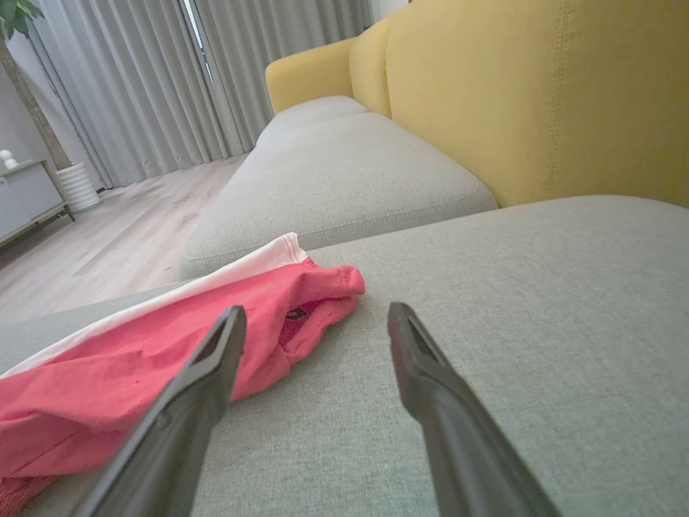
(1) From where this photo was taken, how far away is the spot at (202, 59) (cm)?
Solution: 317.6 centimetres.
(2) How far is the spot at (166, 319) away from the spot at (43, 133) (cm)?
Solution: 339.3 centimetres.
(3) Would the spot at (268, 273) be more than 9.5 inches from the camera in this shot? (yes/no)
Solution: Yes.
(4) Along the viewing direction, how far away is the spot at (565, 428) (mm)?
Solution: 172 millimetres.
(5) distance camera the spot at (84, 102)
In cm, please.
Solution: 318.0 centimetres.
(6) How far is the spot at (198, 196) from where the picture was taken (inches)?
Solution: 93.4 inches.
